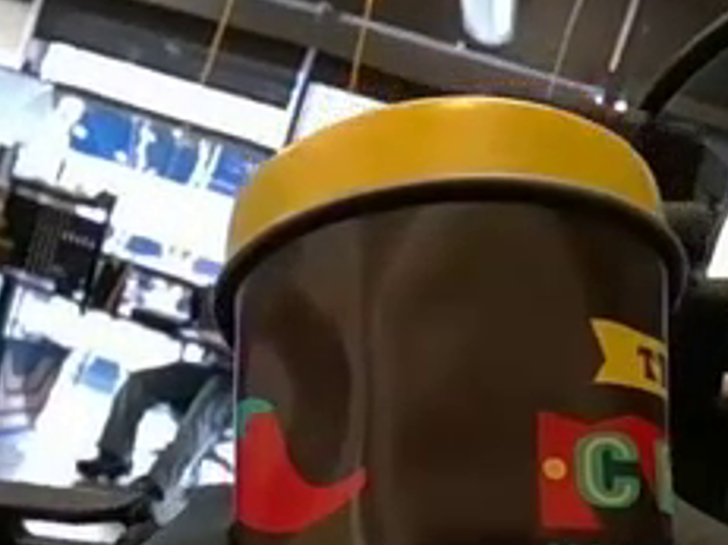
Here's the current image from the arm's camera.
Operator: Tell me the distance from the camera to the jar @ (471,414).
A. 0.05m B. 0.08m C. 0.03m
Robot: B
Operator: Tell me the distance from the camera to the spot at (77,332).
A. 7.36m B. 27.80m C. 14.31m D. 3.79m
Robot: D
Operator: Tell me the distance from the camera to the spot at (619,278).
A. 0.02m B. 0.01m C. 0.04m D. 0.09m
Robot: D
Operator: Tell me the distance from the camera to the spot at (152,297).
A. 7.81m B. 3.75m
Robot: B
